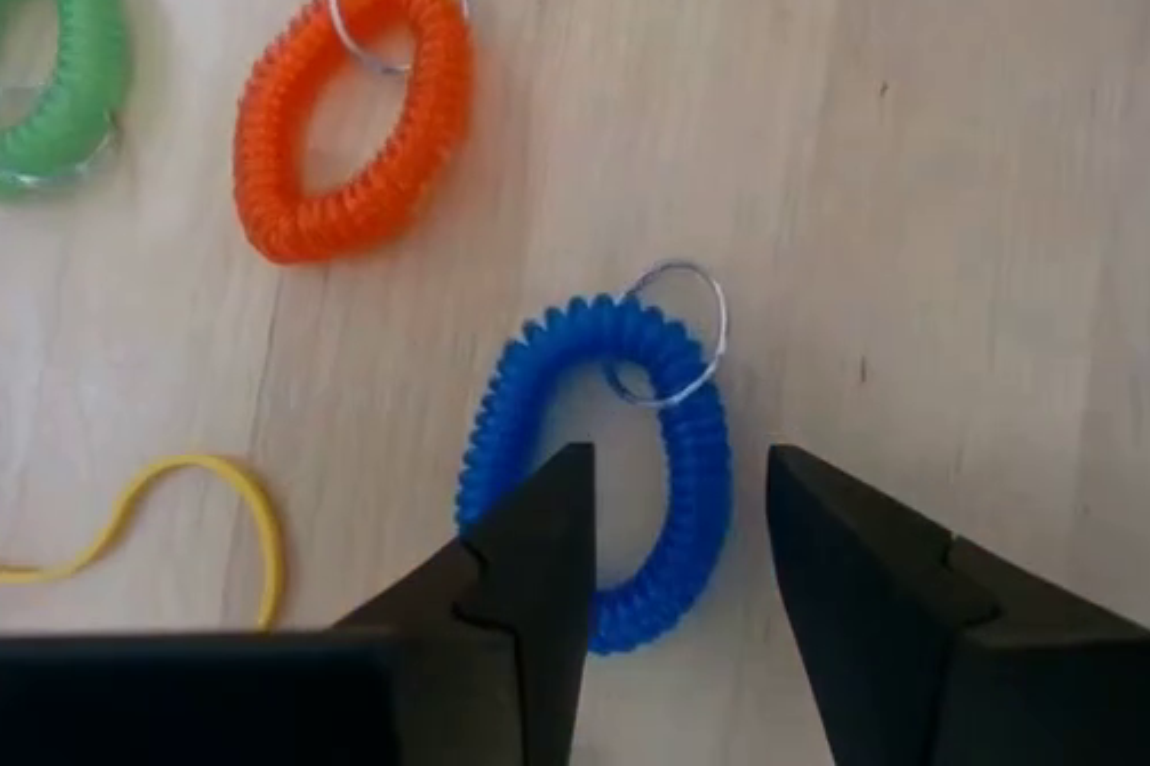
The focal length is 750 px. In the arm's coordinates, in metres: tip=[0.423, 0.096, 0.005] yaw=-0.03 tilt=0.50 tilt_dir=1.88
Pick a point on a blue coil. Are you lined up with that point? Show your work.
Blue coil: at (602, 330)
Going straight down, the gripper lands at: (697, 475)
Gap right in the image ~ -0.016 m
Gap up in the image ~ 0.024 m
Image right, in the arm's axes = (cos(yaw), sin(yaw)) = (cos(-0.03), sin(-0.03)) = (1.000, -0.030)
Image up, in the arm's axes = (-sin(yaw), cos(yaw)) = (0.030, 1.000)
Move = gap right * image right + gap up * image up = -0.016 * (1.000, -0.030) + 0.024 * (0.030, 1.000) = (-0.015, 0.024) m
Goal = tip + move = (0.423, 0.096) + (-0.015, 0.024) = (0.408, 0.120) m
Length of the move = sqrt((-0.015)**2 + 0.024**2) = 0.028 m
Lined up (within 0.02 m)? 0.028 >= 0.02, so no
